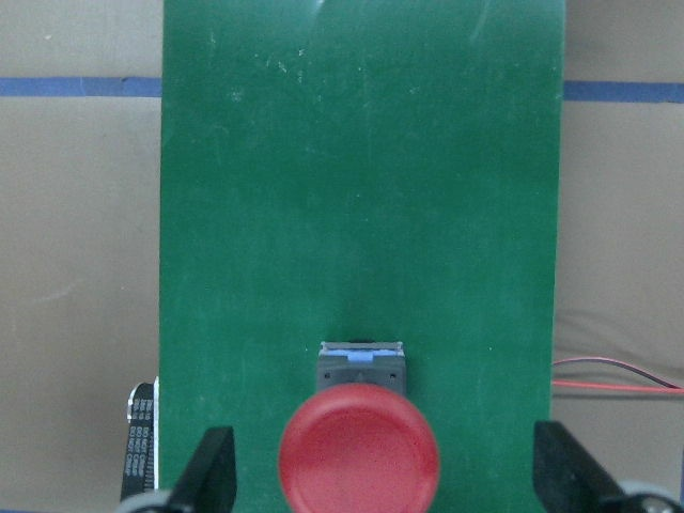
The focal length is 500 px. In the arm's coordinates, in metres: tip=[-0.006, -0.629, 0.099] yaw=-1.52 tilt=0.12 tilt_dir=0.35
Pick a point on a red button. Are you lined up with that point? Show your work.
Red button: at (359, 453)
Spot straight below the gripper: (380, 435)
Gap right in the picture: about -0.007 m
Gap up in the picture: about -0.003 m
Picture right, in the arm's axes = (cos(yaw), sin(yaw)) = (cos(-1.52), sin(-1.52)) = (0.051, -0.999)
Picture up, in the arm's axes = (-sin(yaw), cos(yaw)) = (0.999, 0.051)
Move = gap right * picture right + gap up * picture up = -0.007 * (0.051, -0.999) + (-0.003) * (0.999, 0.051) = (-0.003, 0.007) m
Goal = tip + move = (-0.006, -0.629) + (-0.003, 0.007) = (-0.009, -0.622) m
Length of the move = sqrt((-0.003)^2 + 0.007^2) = 0.008 m
Lined up (within 0.02 m)? 0.008 < 0.02, so yes
